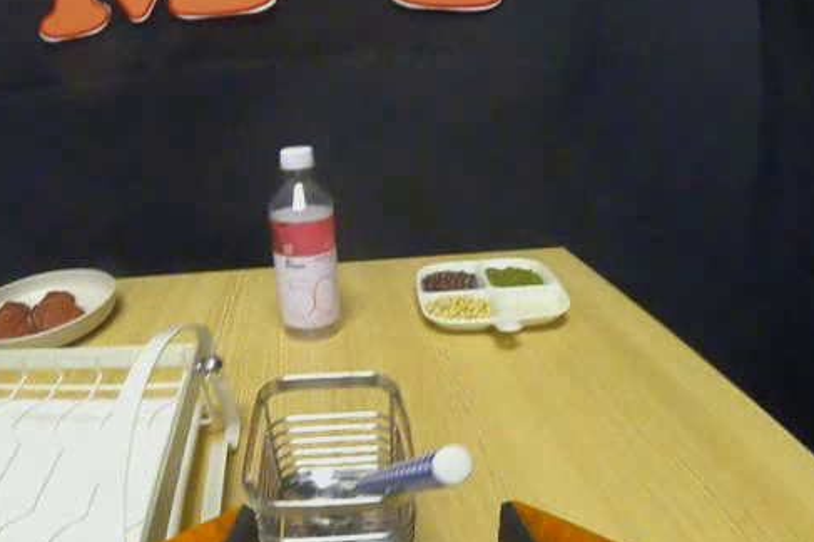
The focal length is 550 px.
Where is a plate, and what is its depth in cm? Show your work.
Pixel: (457, 308)
Opposite edges: (417, 297), (564, 288)
Size in pixels = sqrt((564 - 417)**2 + (297 - 288)**2) = 147 px
Real size ~ 15.2 cm
Depth = focal length * real size / size in pixels = 550 * 15.2 / 147 = 56.9 cm
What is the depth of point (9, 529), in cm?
24.7
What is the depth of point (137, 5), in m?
0.592
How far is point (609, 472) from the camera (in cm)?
31.4
